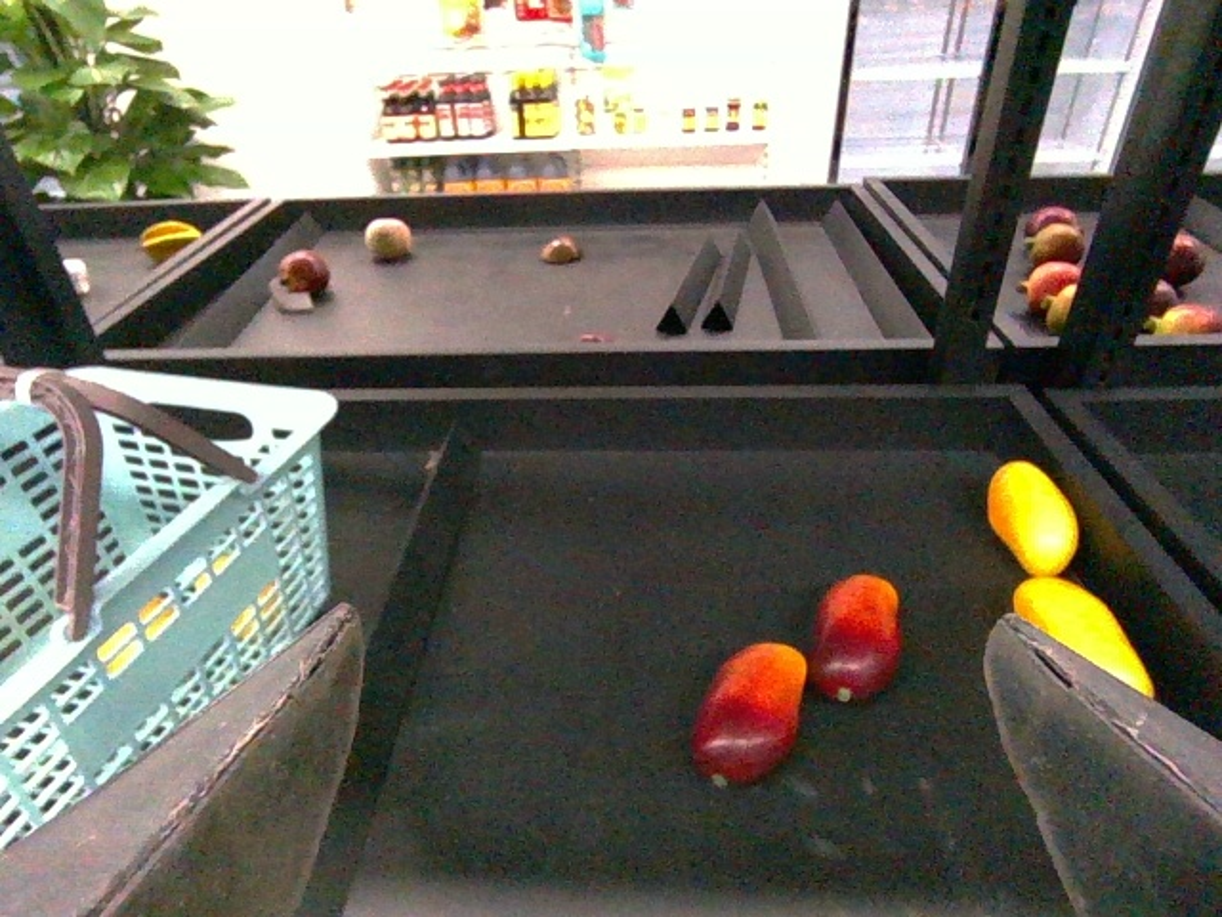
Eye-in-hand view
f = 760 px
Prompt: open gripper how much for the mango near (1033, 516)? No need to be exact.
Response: 7 centimeters

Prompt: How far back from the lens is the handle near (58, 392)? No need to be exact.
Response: 35 centimeters

